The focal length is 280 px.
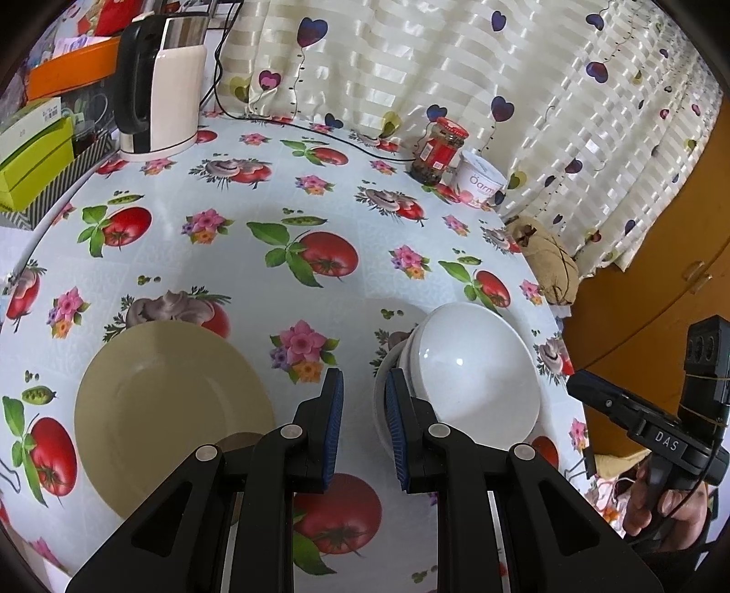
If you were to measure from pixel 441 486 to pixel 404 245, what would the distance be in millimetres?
323

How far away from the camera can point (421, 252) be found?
36.4 centimetres

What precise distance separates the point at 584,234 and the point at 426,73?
76.1 centimetres

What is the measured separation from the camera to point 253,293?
0.793 feet

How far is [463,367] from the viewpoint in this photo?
19.5 cm

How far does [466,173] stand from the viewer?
0.483m

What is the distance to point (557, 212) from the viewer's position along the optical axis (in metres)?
0.748

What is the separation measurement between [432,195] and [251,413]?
18.75 inches

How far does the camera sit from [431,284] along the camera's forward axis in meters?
0.333

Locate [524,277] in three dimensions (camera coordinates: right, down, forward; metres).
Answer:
(0.288, -0.051, 0.440)

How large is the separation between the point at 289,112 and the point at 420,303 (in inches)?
19.14

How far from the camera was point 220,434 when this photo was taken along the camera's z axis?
150mm

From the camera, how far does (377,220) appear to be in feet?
1.215

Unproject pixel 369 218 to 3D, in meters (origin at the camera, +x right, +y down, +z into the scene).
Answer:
(0.009, -0.118, 0.365)

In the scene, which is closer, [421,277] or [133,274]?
[133,274]

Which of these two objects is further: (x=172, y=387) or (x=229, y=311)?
(x=229, y=311)

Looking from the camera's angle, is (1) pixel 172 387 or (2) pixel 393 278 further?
(2) pixel 393 278

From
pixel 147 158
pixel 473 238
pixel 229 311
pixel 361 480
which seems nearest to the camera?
pixel 361 480

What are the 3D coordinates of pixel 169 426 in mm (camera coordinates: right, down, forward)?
(-129, 80, 142)

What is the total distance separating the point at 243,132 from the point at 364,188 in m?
0.261

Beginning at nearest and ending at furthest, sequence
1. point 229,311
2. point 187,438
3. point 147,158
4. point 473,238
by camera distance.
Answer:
point 187,438 < point 229,311 < point 147,158 < point 473,238

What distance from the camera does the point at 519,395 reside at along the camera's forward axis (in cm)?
17.7

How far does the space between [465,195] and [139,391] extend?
0.590 m
